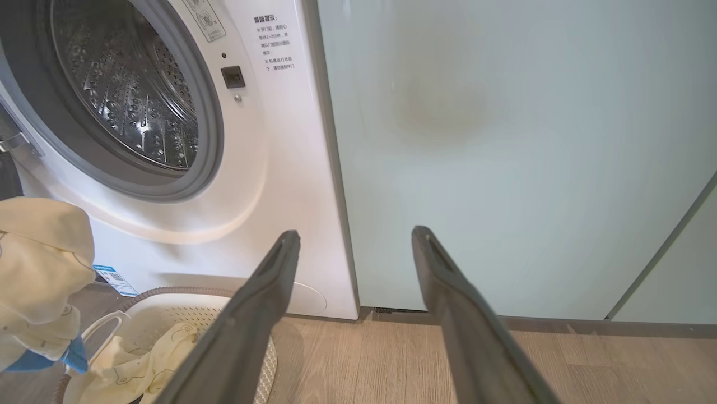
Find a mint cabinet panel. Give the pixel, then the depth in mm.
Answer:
(503, 140), 284 mm

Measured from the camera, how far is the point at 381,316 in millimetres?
580

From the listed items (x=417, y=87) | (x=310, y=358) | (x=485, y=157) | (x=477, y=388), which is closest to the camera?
(x=477, y=388)

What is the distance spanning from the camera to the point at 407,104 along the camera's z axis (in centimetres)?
27.4

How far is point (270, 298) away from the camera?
0.249 feet

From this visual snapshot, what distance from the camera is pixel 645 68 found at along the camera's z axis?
227 mm

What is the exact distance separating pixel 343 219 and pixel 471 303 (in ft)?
1.057

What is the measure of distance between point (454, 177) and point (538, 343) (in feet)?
1.420

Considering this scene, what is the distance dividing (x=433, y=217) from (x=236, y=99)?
0.281 metres

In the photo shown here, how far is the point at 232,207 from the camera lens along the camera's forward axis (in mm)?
424

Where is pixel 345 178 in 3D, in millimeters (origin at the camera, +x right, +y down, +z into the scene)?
(-16, -30, 339)

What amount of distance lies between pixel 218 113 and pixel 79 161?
0.955 feet

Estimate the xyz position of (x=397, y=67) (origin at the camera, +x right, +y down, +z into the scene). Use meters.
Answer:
(0.037, -0.127, 0.254)

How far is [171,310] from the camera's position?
52.1 cm

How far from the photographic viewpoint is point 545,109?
0.854 feet

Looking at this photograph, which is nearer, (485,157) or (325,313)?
(485,157)

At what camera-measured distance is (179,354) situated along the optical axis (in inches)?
18.15

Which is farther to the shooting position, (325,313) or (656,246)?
(325,313)
